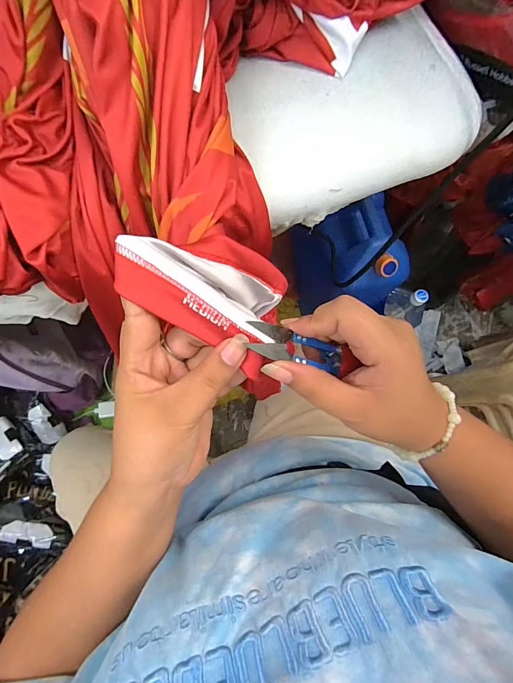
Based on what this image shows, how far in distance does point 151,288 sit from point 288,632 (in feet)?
0.655

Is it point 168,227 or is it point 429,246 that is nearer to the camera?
point 168,227

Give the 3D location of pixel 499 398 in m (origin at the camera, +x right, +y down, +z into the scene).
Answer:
(0.418, 0.097, 0.623)

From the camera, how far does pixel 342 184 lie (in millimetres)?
353

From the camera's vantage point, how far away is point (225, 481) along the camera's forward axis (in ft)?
1.228

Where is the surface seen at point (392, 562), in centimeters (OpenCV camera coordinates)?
(7.3, 12.0, 19.4)

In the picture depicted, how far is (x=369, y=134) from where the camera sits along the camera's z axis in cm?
34.8

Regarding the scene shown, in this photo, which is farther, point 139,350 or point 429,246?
point 429,246

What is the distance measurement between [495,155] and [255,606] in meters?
0.786

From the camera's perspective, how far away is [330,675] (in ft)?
0.535

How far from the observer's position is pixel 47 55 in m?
0.277

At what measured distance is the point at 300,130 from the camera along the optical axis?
339 mm

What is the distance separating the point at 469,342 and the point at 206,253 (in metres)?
1.007

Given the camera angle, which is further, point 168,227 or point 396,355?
point 168,227

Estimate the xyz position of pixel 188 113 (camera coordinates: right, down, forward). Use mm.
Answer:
(-50, -168, 259)

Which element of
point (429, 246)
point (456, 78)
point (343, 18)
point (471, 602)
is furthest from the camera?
point (429, 246)

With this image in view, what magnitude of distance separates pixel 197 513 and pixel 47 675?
15.4 cm

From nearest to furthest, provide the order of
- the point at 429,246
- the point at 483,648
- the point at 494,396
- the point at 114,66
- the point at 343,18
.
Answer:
1. the point at 483,648
2. the point at 114,66
3. the point at 343,18
4. the point at 494,396
5. the point at 429,246

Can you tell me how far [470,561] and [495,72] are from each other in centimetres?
44.7

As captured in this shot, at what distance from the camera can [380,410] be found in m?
0.223

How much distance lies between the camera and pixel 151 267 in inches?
8.13

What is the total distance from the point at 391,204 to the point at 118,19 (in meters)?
0.776

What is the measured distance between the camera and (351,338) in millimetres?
212
